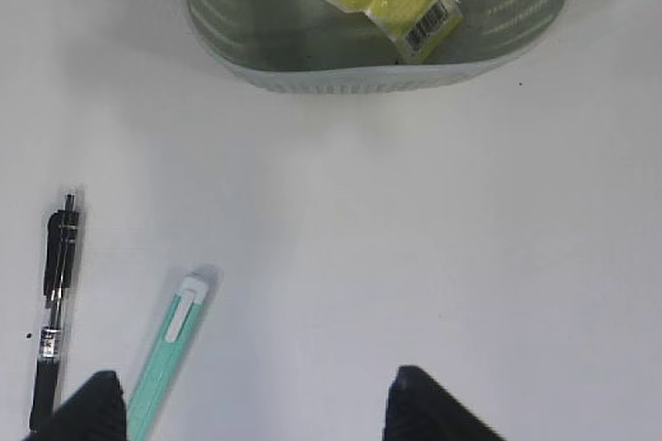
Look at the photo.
the basket near x=357, y=70 range from camera (m) = 0.227
fingertips to the waste paper near x=388, y=0 (m) = 0.241
in-plane offset from the gripper axis to the basket near x=357, y=70 (m) = right by 0.041, up by 0.041
